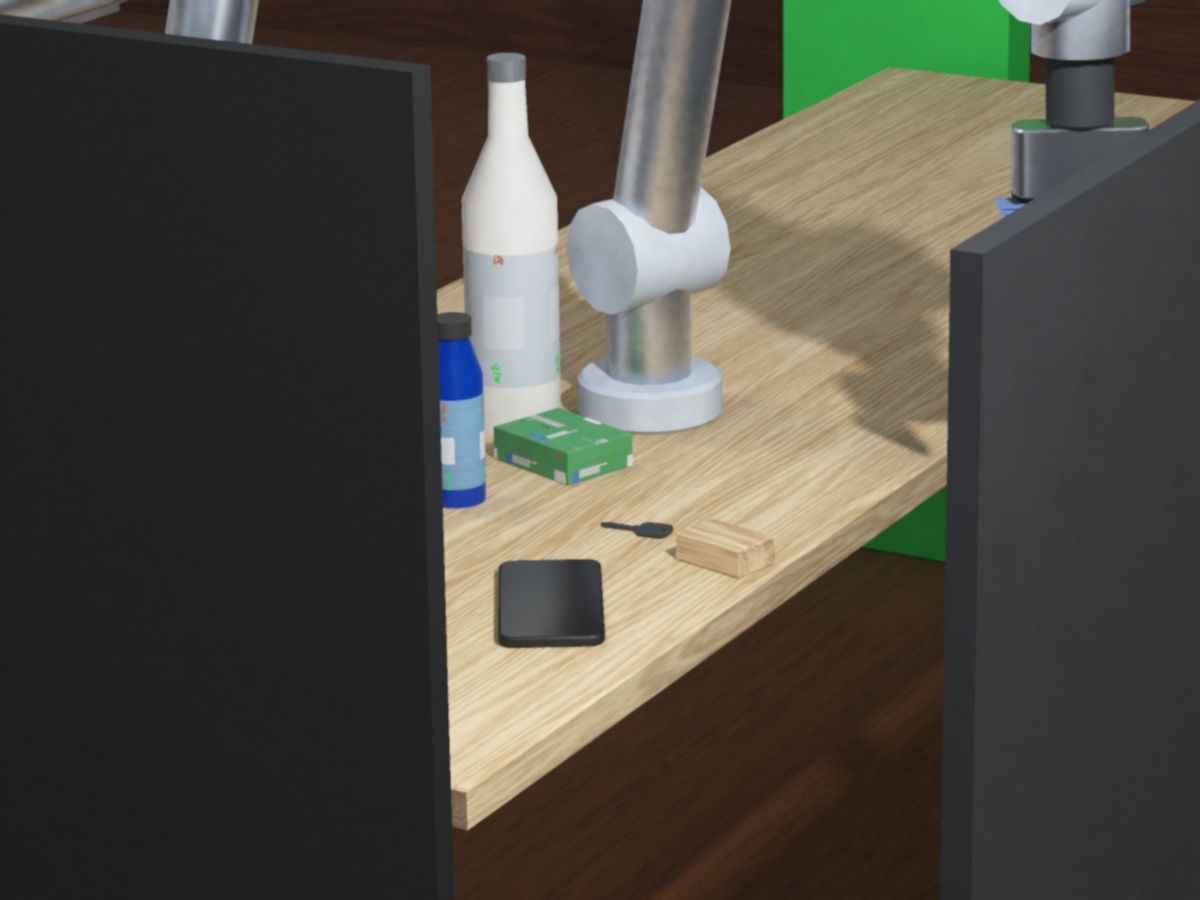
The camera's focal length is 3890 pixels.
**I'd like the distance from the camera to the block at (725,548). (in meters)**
2.81

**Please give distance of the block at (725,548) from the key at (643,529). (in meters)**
0.11

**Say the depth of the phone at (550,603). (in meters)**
2.74

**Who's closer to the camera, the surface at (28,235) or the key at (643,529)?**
surface at (28,235)

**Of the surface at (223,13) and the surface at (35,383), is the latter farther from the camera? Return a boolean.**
False

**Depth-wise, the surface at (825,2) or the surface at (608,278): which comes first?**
surface at (608,278)

